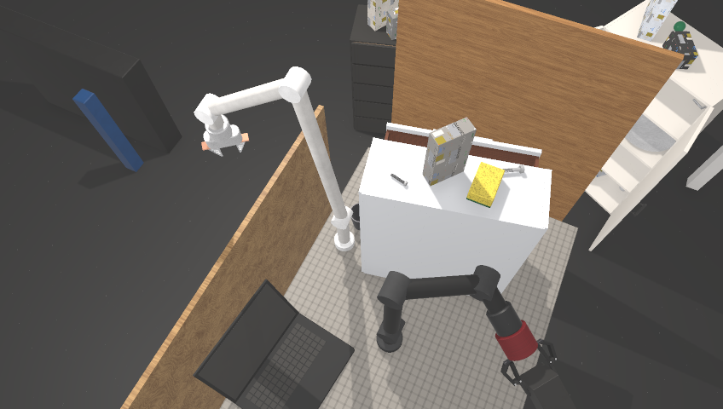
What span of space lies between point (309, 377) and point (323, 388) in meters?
0.06

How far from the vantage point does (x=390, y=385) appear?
1.52 meters

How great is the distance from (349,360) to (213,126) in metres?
0.80

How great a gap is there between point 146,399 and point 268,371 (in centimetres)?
35.2

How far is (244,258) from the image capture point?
172.4 centimetres

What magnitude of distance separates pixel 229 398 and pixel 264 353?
15.8cm

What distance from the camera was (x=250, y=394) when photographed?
1506 mm

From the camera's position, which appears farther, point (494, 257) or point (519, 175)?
point (494, 257)

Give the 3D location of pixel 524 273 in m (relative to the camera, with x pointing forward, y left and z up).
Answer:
(1.689, -0.544, -0.229)

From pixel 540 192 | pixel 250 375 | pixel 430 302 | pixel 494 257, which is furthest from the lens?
pixel 430 302

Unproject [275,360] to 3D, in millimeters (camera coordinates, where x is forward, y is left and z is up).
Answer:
(1553, 263, -479)

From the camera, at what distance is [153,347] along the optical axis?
7.812ft

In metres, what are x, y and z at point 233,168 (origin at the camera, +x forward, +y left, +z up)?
(2.850, 0.722, 0.204)

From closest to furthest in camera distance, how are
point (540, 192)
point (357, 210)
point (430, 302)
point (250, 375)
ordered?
1. point (540, 192)
2. point (250, 375)
3. point (430, 302)
4. point (357, 210)

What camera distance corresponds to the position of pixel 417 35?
1714mm

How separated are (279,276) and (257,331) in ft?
2.12

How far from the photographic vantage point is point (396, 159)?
1268 millimetres

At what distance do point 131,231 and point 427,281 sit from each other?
202.2cm

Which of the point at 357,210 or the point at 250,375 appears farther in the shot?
the point at 357,210

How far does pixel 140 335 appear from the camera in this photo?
2.41 metres

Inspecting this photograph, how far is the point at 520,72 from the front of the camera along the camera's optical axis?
5.404ft

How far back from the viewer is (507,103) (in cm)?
178.8

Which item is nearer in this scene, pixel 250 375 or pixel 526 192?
pixel 526 192
